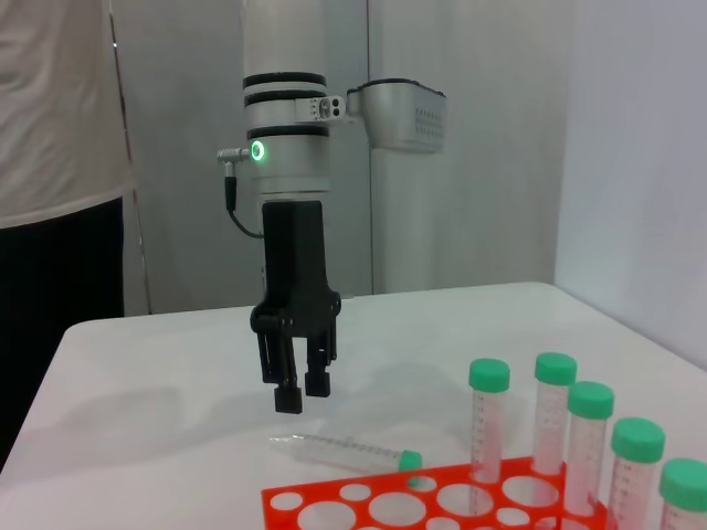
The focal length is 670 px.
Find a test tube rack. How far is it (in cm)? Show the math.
Position in the image: (329, 490)
Opposite edges: (262, 493), (562, 493)
Size in pixels = 562 − 262 = 300 px
True size ≈ 16.4 cm
Distance from the camera = focal length × true size ÷ size in pixels = 670 × 16.4 ÷ 300 = 36.6 cm
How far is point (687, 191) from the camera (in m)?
0.661
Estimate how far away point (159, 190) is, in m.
1.702
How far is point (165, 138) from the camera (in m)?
1.655
